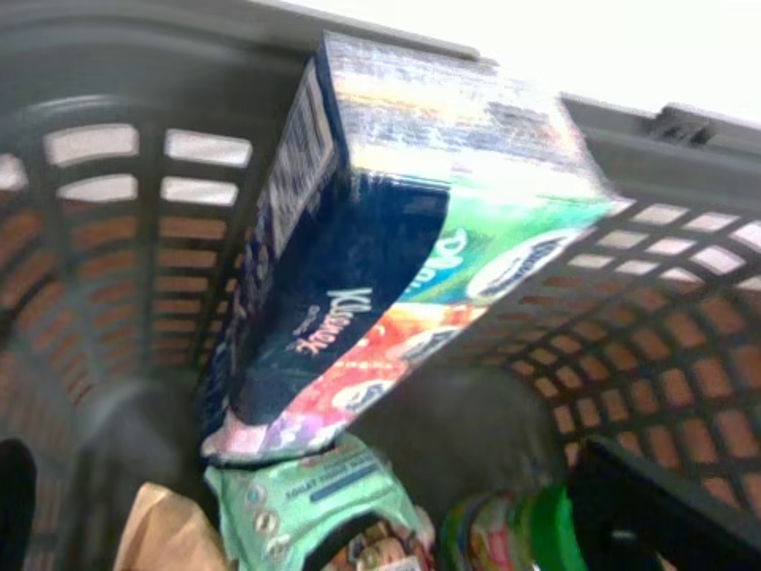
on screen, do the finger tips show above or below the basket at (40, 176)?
below
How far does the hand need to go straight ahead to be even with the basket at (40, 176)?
roughly 8.5 centimetres
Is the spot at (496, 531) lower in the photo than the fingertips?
yes
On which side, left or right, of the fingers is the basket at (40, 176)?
left
